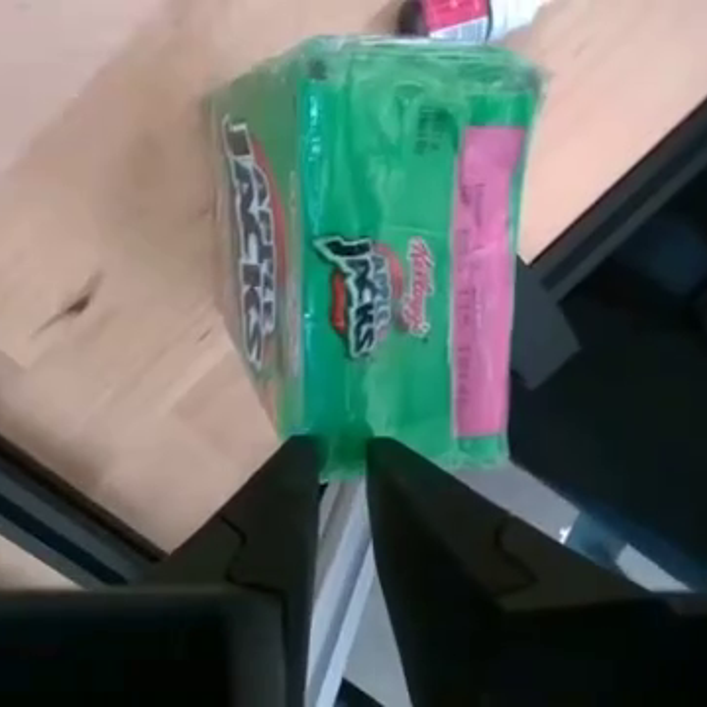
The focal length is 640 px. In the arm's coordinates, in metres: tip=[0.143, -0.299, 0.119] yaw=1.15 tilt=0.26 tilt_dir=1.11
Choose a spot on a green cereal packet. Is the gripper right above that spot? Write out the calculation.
Green cereal packet: pixel (380, 256)
Spot straight below the gripper: (344, 470)
Offset right in the picture ≈ 0.005 m
Offset up in the picture ≈ 0.036 m
Picture right, in the arm's axes = (cos(yaw), sin(yaw)) = (cos(1.15), sin(1.15)) = (0.408, 0.913)
Picture up, in the arm's axes = (-sin(yaw), cos(yaw)) = (-0.913, 0.408)
Move = offset right × picture right + offset up × picture up = 0.005 × (0.408, 0.913) + 0.036 × (-0.913, 0.408) = (-0.031, 0.019) m
Target = tip + move = (0.143, -0.299) + (-0.031, 0.019) = (0.112, -0.280) m
Distance to move = √((-0.031)² + 0.019²) = 0.036 m
Lined up (within 0.02 m)? 0.036 ≥ 0.02, so no
